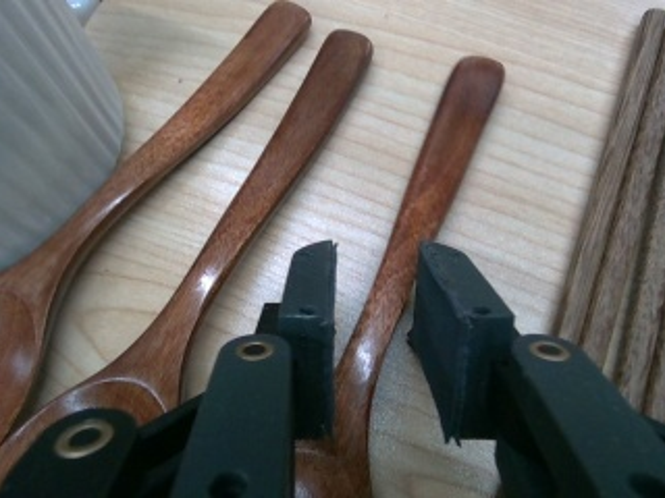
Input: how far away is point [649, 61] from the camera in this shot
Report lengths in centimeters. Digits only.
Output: 13.5
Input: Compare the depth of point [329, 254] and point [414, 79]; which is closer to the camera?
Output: point [329, 254]
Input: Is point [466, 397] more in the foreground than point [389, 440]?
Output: yes
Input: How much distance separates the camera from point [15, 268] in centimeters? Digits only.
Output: 11.1
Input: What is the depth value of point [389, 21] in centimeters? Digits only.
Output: 15.4
